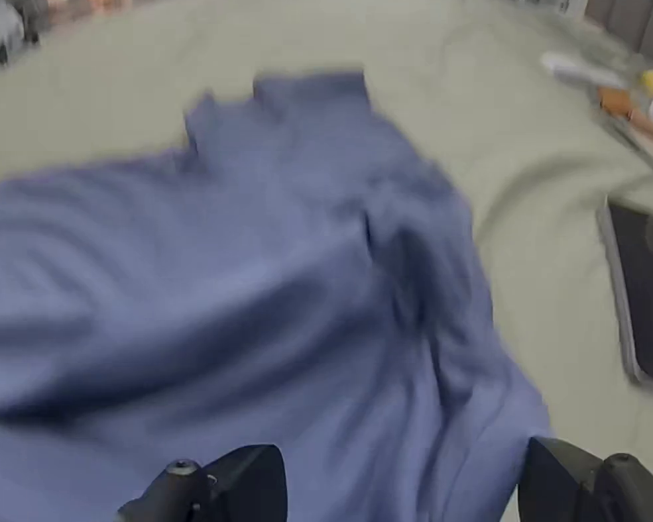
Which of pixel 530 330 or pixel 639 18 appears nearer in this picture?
pixel 530 330

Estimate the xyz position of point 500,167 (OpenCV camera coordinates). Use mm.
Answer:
(140, -80, 281)

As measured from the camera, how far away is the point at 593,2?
67.3 centimetres

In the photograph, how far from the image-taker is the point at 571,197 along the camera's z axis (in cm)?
25.7

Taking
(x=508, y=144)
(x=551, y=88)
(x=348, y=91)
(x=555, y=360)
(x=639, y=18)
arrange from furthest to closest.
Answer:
(x=639, y=18), (x=551, y=88), (x=348, y=91), (x=508, y=144), (x=555, y=360)

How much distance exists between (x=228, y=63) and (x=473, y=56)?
0.325m

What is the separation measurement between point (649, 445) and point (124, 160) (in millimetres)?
448

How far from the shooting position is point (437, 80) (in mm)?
387

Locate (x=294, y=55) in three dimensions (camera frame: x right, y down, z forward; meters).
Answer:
(-0.051, -0.261, 0.443)

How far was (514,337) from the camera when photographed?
0.616ft

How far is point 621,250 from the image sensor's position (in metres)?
0.215

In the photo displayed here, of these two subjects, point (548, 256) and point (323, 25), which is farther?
point (323, 25)

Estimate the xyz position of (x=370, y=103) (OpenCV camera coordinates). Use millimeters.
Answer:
(38, -153, 343)

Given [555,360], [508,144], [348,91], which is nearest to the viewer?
[555,360]

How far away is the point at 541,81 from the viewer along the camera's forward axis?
40.1 cm

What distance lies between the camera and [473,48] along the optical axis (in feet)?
1.530

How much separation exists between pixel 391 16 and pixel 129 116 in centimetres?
46.2

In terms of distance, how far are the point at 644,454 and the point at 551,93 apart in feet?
1.364

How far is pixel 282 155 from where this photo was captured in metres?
0.357

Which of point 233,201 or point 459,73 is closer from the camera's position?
point 233,201

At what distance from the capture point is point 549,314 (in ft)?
0.637

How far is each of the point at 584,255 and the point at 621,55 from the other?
0.635m

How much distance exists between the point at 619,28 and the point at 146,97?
0.964 m
